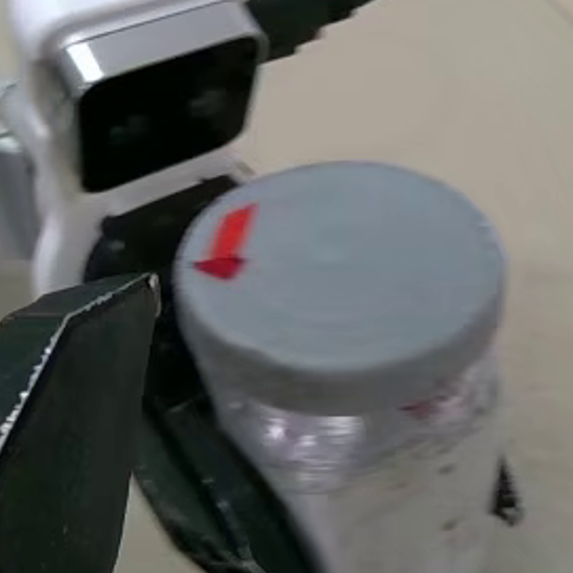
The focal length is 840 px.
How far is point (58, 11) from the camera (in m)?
0.151
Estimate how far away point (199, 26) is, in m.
0.161
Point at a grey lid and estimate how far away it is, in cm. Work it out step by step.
Pixel: (364, 299)
Edges: (174, 288), (502, 288)
Apparent size = 502 - 174 = 328 px
Real size: about 4.7 cm
Distance from the camera = focal length * real size / apparent size = 840 * 4.7 / 328 = 12.0 cm
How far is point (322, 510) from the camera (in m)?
0.121
